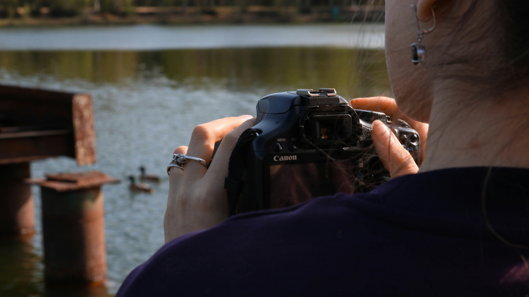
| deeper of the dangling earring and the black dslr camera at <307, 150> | black dslr camera |
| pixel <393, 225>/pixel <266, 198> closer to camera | pixel <393, 225> |
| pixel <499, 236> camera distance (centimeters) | 40.7 |
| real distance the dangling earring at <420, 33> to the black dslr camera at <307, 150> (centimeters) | 17.0 |
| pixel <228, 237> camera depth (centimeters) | 43.5 |
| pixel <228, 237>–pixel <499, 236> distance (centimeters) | 14.2 |
